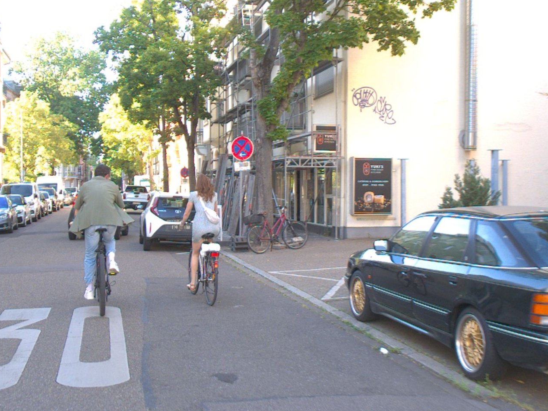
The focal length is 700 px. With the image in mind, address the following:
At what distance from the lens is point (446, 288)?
6.62 meters

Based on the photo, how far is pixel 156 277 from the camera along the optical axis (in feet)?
41.2

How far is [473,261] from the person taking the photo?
6.23 meters

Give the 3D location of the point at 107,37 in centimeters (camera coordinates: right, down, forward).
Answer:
(-809, -777, 3350)

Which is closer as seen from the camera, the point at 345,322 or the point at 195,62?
the point at 345,322

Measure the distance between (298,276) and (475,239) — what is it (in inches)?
270

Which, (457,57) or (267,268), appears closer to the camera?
(267,268)

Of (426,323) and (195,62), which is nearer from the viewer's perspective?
(426,323)

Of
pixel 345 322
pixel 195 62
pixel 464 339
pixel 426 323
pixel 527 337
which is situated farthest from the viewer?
pixel 195 62

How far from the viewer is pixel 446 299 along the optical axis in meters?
6.55

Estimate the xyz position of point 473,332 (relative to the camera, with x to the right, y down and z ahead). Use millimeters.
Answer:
(1737, 1052, 6155)

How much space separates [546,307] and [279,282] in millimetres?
7305

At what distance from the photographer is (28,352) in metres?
6.55

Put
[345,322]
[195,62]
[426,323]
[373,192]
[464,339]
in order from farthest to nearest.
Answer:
[195,62]
[373,192]
[345,322]
[426,323]
[464,339]

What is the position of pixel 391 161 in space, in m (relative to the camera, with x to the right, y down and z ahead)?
(3.43, -1.22, 20.44)

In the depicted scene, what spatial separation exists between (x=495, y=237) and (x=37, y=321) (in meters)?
5.14

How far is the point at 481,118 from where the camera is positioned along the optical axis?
843 inches

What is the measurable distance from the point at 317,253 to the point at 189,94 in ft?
56.9

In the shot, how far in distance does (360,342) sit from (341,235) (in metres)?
13.1

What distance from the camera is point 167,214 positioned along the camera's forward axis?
18164mm

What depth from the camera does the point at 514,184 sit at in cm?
2170

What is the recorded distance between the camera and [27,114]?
233 ft

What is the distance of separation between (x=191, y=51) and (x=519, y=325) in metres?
24.7
